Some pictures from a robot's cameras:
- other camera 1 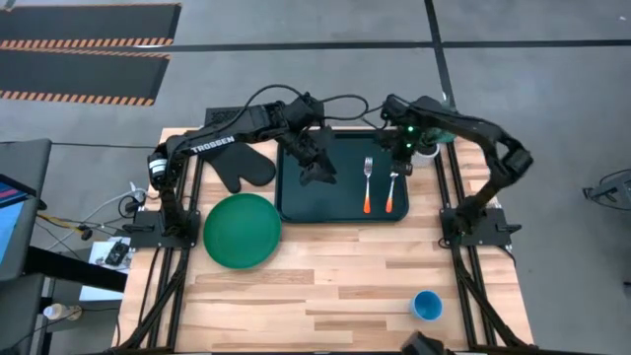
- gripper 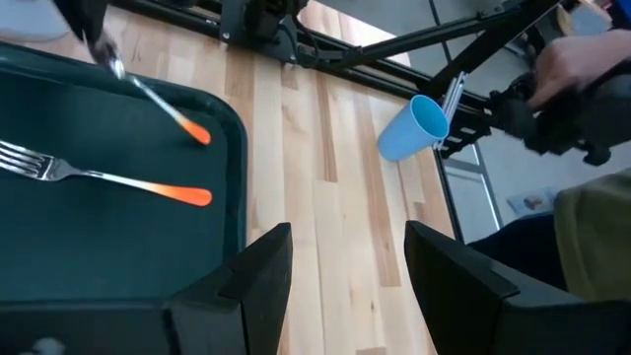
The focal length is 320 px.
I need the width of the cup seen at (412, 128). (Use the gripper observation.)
7.0 centimeters
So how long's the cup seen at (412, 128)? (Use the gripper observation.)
It comes to about 12.0 centimeters.
